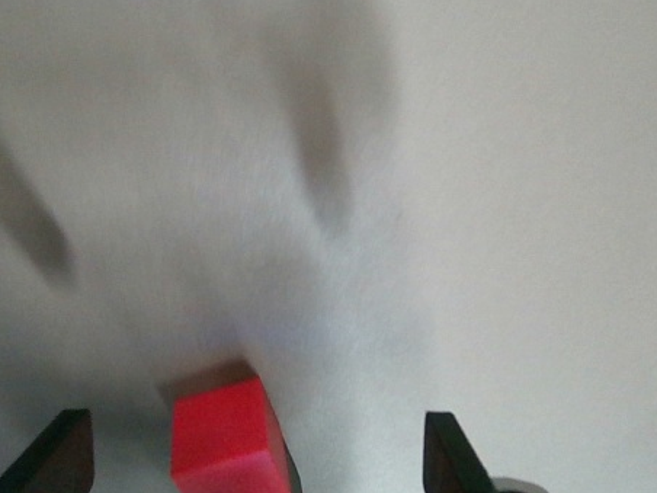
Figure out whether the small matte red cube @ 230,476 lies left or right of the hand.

left

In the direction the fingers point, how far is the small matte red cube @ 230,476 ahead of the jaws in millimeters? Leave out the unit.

17

